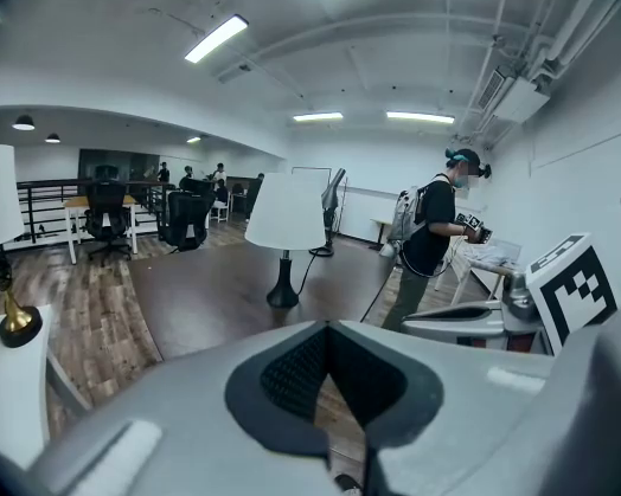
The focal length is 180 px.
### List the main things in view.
Gripper, lamps, tables, office chairs, people, backpack, black-and-white marker, ceiling lights, railing

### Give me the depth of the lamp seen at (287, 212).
The lamp seen at (287, 212) sits about 1.3 ft away.

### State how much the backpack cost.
The photo can't tell me what the backpack cost.

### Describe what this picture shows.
A wide-angle view past a gripper's jaws shows a large room with a lamp on a dark brown table, a person in a black shirt and cap wearing a backpack and holding a device on the right, and chairs, tables and more people in the background.

